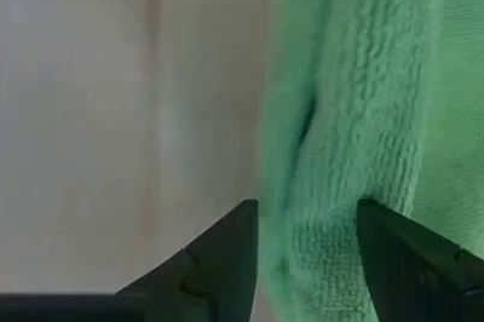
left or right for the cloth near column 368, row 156 Right.
